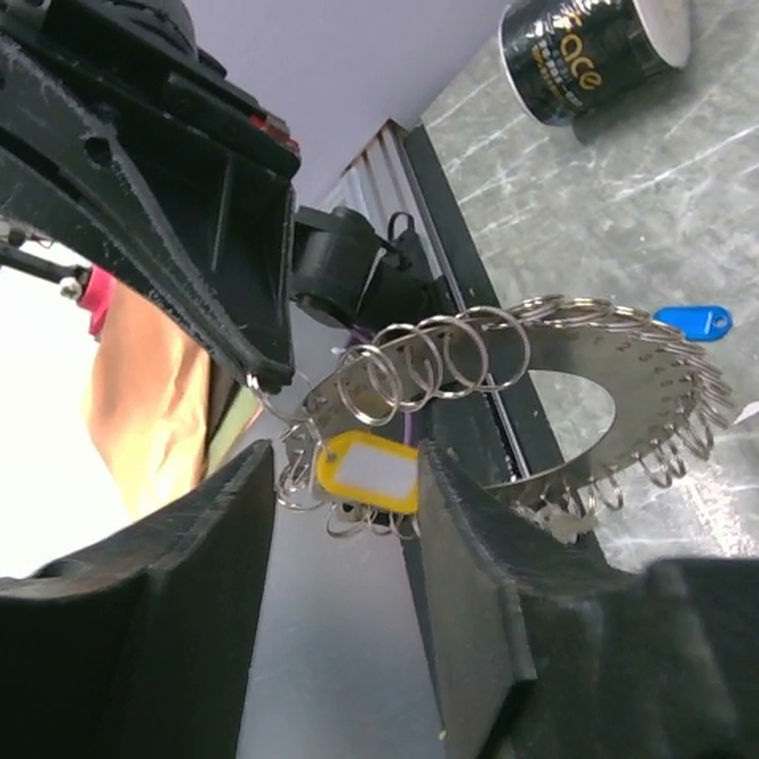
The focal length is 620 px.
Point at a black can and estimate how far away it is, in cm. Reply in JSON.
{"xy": [573, 54], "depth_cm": 43.5}
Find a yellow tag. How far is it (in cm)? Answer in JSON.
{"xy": [370, 470], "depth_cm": 19.8}
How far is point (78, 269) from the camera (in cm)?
138.7
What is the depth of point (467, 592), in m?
0.069
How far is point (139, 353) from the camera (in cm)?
95.1
